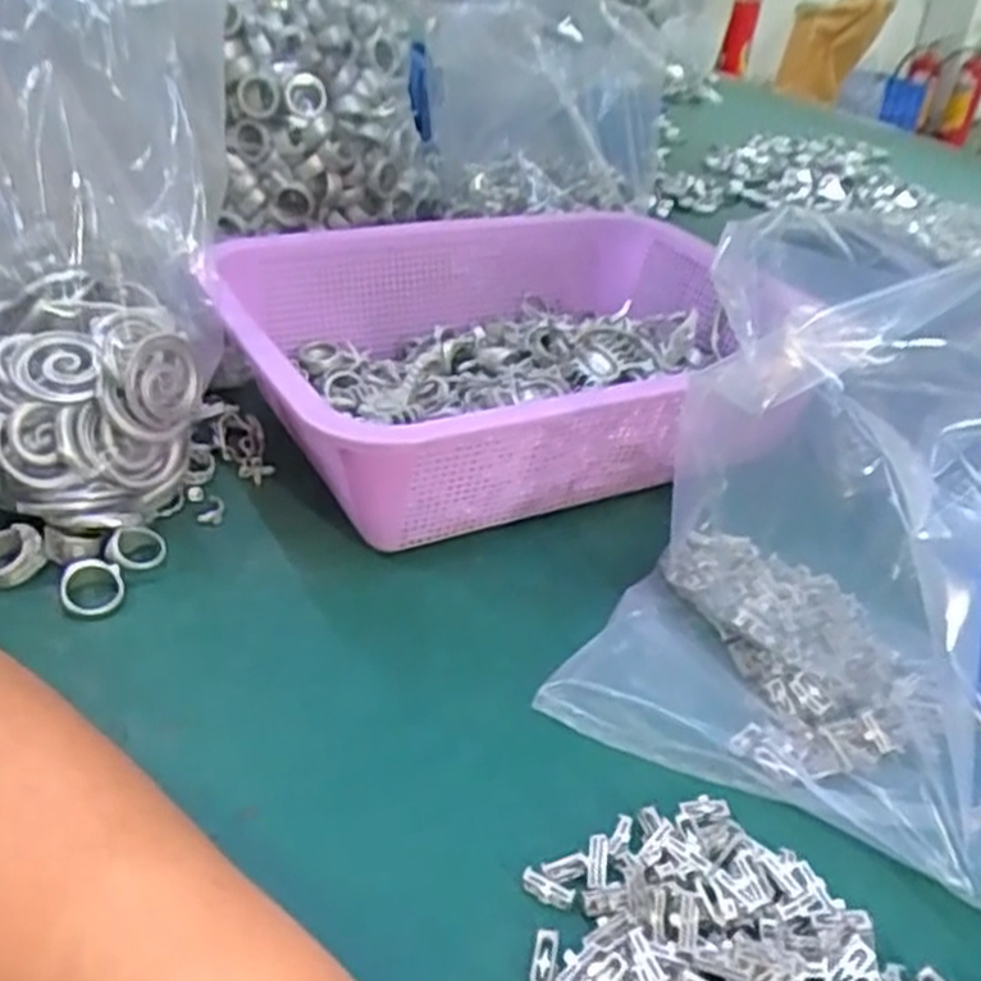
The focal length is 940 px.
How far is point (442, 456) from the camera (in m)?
0.46
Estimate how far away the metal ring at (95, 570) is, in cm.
37.4
